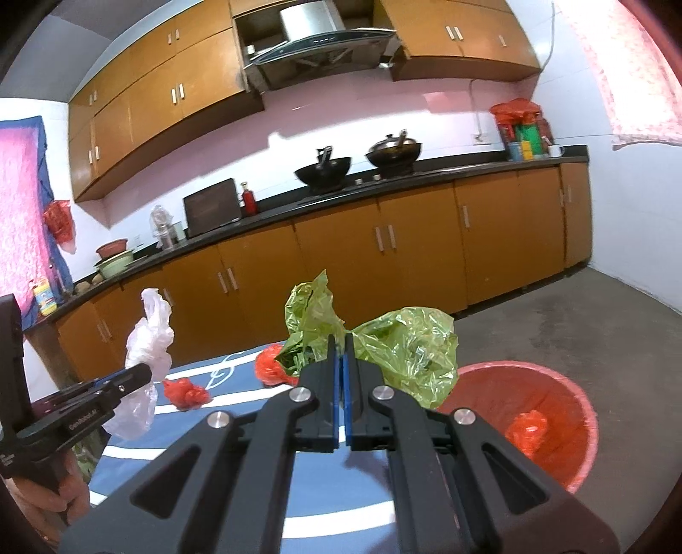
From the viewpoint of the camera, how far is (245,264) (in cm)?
115.3

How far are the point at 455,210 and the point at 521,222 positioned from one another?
16.57 inches

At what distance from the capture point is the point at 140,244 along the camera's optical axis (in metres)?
1.643

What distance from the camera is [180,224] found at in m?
1.478

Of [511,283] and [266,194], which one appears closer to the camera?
[511,283]

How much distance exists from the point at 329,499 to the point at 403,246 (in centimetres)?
106.0

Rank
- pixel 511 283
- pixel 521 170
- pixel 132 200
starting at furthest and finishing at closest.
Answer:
1. pixel 132 200
2. pixel 511 283
3. pixel 521 170

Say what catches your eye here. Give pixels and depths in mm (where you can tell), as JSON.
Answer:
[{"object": "crumpled green plastic bag", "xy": [405, 345], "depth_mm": 136}, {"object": "red waste basket", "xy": [567, 409]}]

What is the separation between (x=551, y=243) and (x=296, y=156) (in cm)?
166.5

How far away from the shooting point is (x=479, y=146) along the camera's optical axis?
1.502 metres

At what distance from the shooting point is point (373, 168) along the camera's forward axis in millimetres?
1556

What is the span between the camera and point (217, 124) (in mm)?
1365

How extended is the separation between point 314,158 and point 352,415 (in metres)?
1.667

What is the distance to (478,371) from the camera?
0.348 metres

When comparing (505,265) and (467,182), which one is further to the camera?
(505,265)

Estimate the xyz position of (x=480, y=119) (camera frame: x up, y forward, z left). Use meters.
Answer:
(1.146, 1.438, -1.015)

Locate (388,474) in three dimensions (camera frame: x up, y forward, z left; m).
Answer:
(-0.221, 0.231, -0.055)

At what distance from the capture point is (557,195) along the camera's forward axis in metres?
1.064
